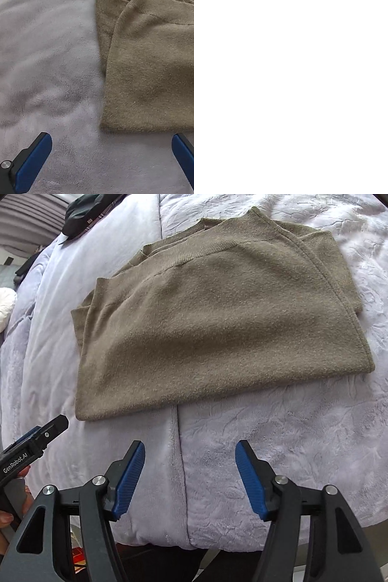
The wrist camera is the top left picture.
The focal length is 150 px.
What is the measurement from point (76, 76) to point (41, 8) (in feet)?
0.501

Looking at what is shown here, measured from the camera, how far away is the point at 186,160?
77 mm

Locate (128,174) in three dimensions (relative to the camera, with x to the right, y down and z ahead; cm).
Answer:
(4.1, 10.8, 17.8)

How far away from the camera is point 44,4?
21.7 cm

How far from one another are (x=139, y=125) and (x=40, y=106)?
0.444ft

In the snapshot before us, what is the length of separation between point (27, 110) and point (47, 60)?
3.07 inches

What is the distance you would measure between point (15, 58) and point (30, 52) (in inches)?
1.21

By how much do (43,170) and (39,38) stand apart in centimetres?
19.7

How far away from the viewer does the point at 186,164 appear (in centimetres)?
7.7

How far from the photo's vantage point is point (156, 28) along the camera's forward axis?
0.207m

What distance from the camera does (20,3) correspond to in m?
0.214

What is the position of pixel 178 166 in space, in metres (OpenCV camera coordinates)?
(0.122, 0.110, 0.178)

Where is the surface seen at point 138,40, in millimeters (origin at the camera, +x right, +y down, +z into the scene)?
(63, -86, 204)

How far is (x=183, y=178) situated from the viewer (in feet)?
0.573

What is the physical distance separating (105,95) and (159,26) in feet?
0.500

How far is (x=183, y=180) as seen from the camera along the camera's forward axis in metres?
0.174

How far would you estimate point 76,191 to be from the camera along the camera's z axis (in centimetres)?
16.4

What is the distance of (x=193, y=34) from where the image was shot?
7.76 inches
